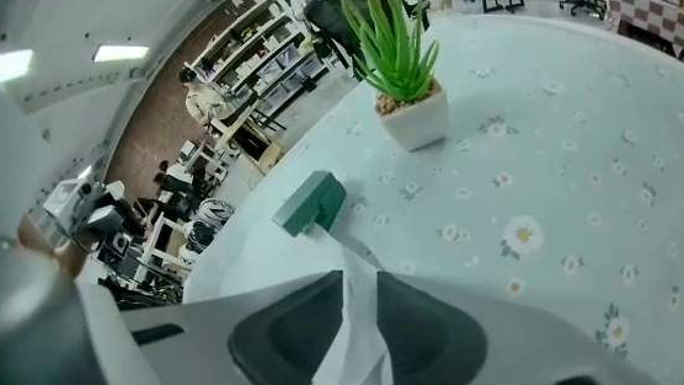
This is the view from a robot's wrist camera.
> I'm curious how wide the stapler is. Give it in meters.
0.041 m
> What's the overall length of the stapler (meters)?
0.059 m
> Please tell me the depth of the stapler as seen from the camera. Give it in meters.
0.143 m
